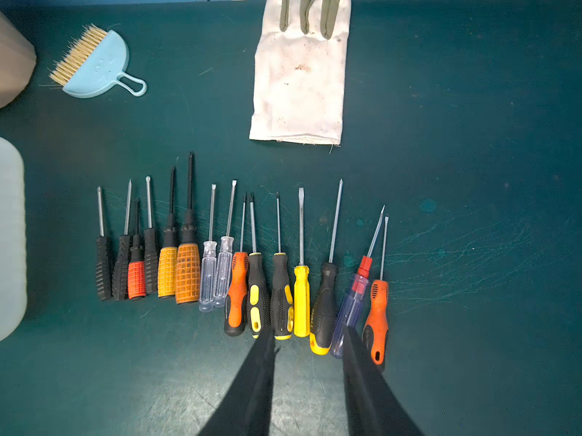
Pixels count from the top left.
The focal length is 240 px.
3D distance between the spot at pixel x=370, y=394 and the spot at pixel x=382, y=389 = 0.004 m
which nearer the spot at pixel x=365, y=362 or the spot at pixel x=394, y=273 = the spot at pixel x=365, y=362
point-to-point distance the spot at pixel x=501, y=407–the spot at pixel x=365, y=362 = 0.290 m
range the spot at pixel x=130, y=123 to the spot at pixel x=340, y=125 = 0.313 m
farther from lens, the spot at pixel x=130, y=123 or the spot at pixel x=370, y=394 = the spot at pixel x=130, y=123
